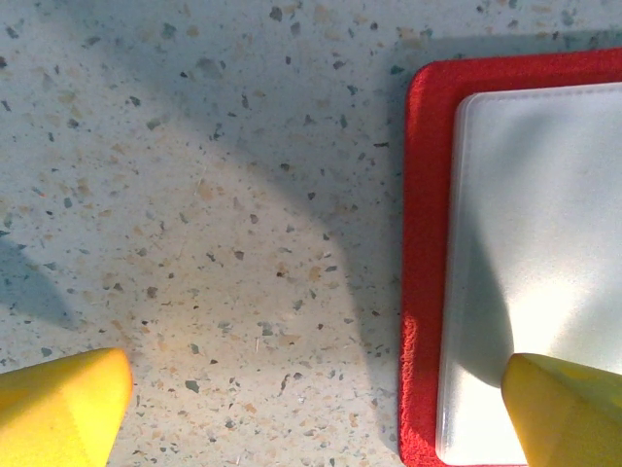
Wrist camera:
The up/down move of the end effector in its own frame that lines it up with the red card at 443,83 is 65 millimeters up.
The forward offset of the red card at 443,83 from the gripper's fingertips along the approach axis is 14 millimeters.
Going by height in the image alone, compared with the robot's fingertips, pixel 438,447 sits lower.
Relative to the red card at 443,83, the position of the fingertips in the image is lower.
